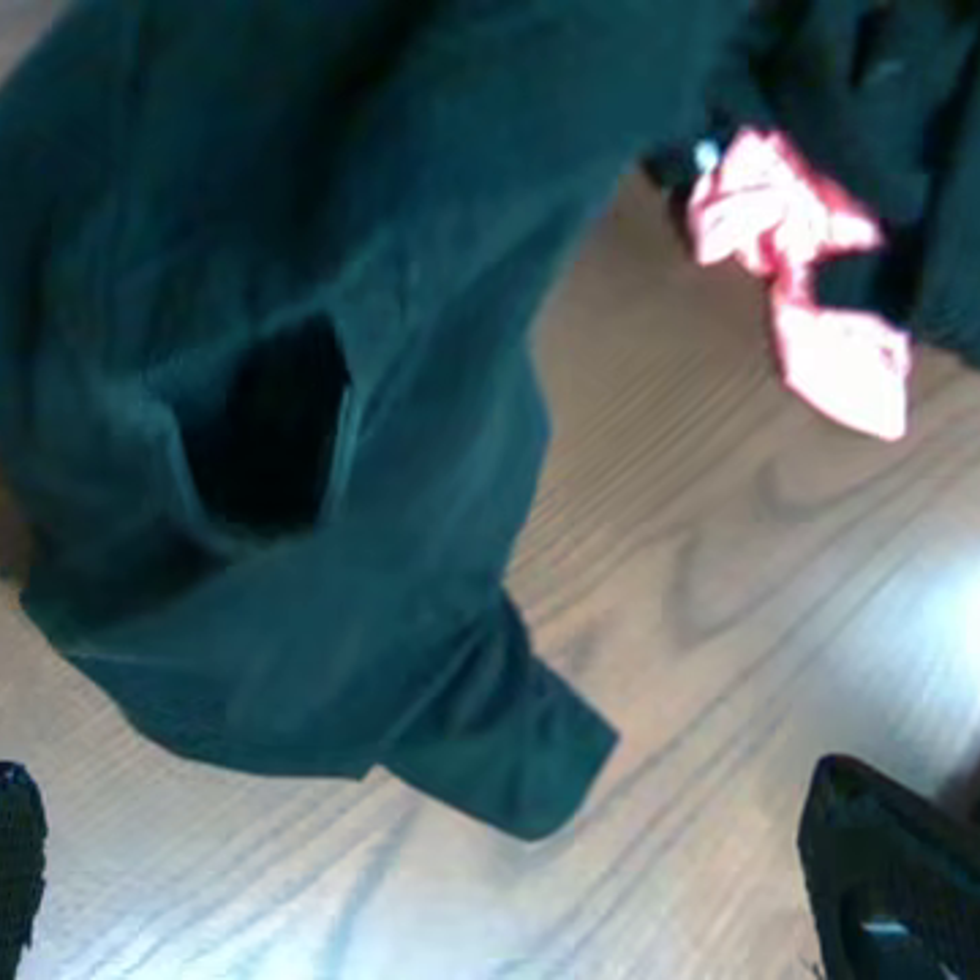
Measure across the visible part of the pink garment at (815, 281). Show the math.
Physical size ≈ 18.6 cm
Opposite edges: (724, 154), (905, 406)
Apparent size = √((905 - 724)² + (406 - 154)²) = 310 px
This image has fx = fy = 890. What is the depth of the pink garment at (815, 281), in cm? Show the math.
Distance = focal length × physical size / apparent size = 890 × 18.6 / 310 = 53.4 cm
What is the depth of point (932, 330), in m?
0.516
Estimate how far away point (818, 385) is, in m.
0.506
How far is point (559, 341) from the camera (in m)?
0.451
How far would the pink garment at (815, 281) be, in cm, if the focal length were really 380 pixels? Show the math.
Distance = focal length × physical size / apparent size = 380 × 18.6 / 310 = 22.8 cm
